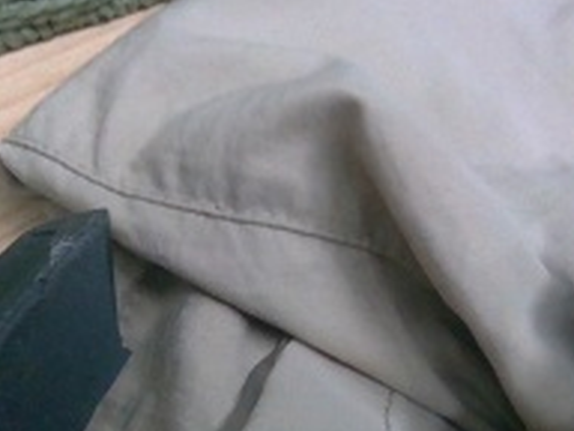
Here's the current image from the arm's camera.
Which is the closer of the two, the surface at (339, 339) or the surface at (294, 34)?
The surface at (339, 339)
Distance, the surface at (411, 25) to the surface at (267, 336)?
9.9 cm
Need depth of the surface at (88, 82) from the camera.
9.8 cm
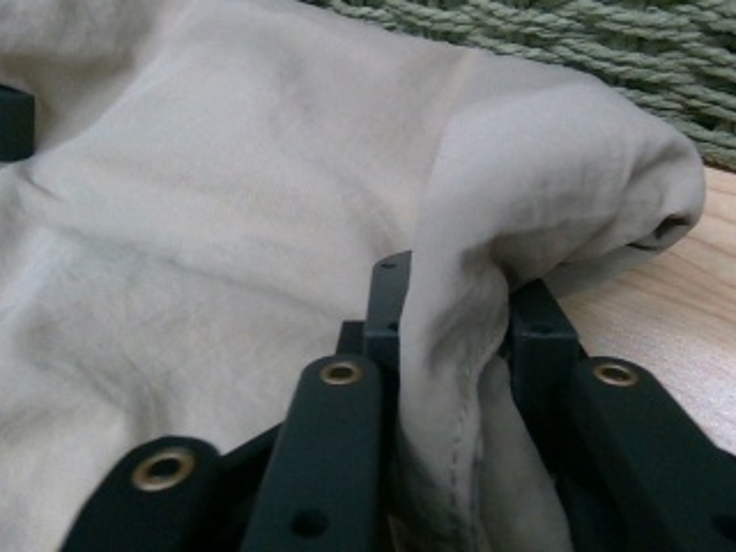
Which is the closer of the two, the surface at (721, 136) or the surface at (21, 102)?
The surface at (721, 136)
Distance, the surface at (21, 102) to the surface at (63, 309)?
7.7 cm
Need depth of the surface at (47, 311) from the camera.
10.4 cm
